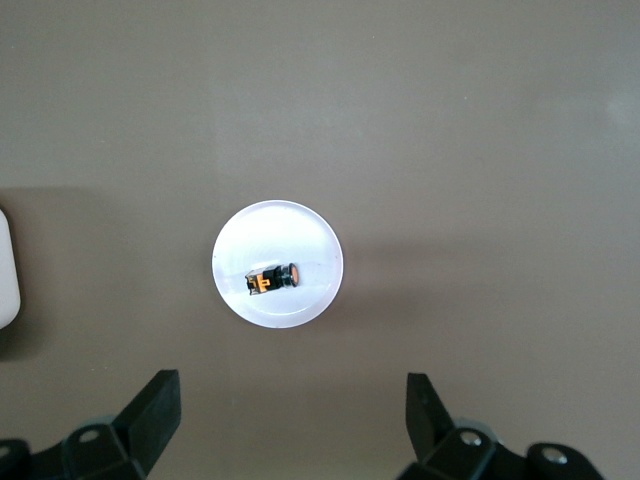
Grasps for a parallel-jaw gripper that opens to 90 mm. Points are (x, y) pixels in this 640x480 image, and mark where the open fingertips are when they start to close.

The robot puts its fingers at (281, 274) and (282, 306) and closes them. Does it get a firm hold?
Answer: No

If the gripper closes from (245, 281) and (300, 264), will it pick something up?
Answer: Yes

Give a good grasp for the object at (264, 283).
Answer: [[268, 259], [278, 293]]

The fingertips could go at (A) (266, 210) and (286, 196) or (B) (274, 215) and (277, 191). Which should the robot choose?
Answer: B

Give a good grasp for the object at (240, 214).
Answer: [[216, 228], [237, 240]]

